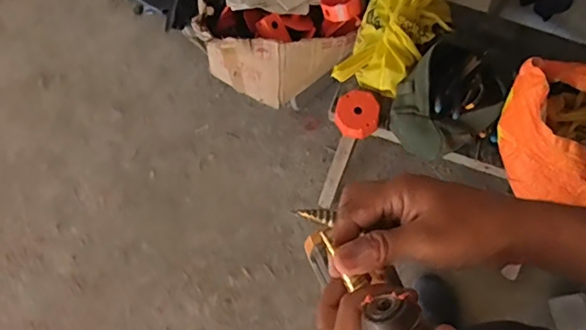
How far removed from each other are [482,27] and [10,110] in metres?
1.48

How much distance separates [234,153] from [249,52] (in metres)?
0.43

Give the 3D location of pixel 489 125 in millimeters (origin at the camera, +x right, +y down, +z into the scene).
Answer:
(437, -88, 1074)

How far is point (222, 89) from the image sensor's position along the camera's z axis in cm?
167.3

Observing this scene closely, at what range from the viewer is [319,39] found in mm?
1290

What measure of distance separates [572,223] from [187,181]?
1397 millimetres

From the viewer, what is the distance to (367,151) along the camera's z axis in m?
1.55

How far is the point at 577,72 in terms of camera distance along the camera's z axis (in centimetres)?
92.1

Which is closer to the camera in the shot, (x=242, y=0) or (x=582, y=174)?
(x=582, y=174)

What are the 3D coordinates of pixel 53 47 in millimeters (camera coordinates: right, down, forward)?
(-795, -397, 1752)

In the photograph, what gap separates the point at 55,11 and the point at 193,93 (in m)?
0.62

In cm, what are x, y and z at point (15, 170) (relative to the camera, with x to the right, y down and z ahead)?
(-85.8, 1.4, 165.8)

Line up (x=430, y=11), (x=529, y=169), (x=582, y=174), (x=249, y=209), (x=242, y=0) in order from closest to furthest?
1. (x=582, y=174)
2. (x=529, y=169)
3. (x=430, y=11)
4. (x=242, y=0)
5. (x=249, y=209)

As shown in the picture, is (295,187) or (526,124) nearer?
(526,124)

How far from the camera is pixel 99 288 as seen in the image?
151.7 centimetres

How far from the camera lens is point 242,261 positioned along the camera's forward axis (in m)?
1.50

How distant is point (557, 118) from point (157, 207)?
3.816 ft

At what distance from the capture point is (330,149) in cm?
157.5

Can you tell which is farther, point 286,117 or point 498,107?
point 286,117

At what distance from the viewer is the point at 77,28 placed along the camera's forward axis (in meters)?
1.77

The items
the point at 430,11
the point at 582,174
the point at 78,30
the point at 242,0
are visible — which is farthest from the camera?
the point at 78,30

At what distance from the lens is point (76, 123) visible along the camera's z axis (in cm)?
169.9

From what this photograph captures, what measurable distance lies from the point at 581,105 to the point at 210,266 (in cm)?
106.7
